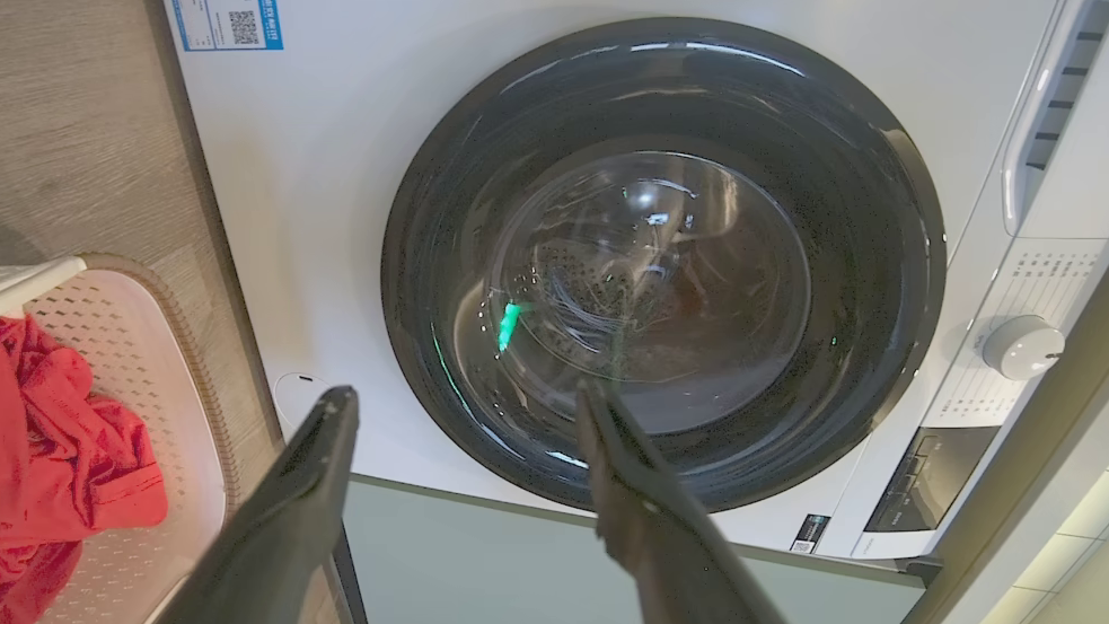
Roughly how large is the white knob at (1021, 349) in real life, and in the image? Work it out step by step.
True size ≈ 5.4 cm
Edges: (1002, 374), (1044, 319)
Apparent size = √((1044 - 1002)² + (374 - 319)²) = 69 px
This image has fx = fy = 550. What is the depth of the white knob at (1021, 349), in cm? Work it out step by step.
Depth = focal length × true size / apparent size = 550 × 5.4 / 69 = 43.0 cm
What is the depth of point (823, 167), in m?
0.409
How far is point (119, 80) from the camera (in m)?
0.501
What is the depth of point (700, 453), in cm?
58.5
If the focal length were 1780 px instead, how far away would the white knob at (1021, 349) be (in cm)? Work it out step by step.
Depth = focal length × true size / apparent size = 1780 × 5.4 / 69 = 139.3 cm
